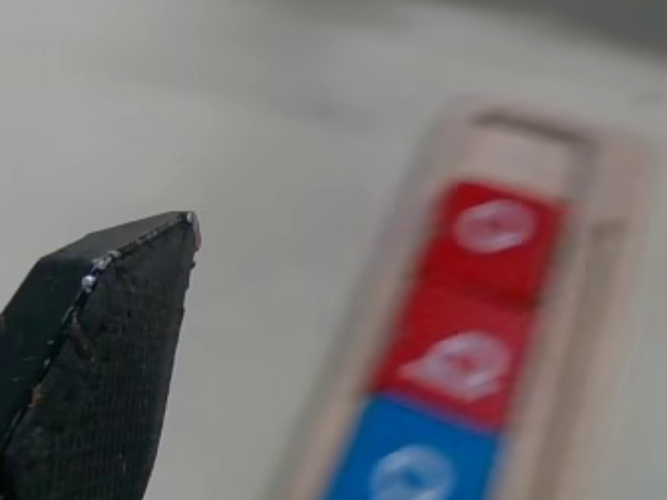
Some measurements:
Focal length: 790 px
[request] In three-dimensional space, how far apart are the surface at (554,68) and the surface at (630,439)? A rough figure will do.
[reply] Roughly 11 centimetres.
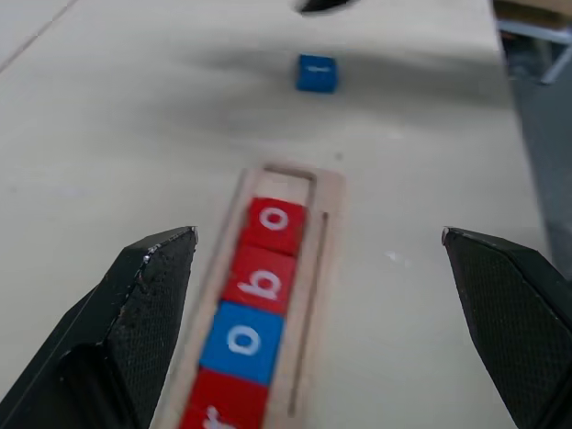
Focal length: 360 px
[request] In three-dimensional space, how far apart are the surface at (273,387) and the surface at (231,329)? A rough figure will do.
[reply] Roughly 3 centimetres.
